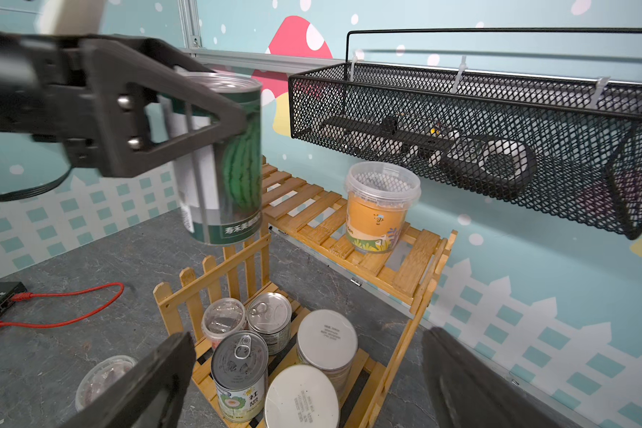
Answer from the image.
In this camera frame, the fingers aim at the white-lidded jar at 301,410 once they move down.
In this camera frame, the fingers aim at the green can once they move up.
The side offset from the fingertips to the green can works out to 6.8 centimeters left.
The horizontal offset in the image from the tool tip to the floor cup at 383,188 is 6.9 centimeters right.
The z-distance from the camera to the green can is 18.3 centimeters.
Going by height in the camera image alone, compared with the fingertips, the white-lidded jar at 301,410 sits lower.
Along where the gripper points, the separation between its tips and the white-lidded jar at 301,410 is 8.9 centimeters.
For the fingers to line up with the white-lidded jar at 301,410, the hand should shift 0.8 centimeters left.
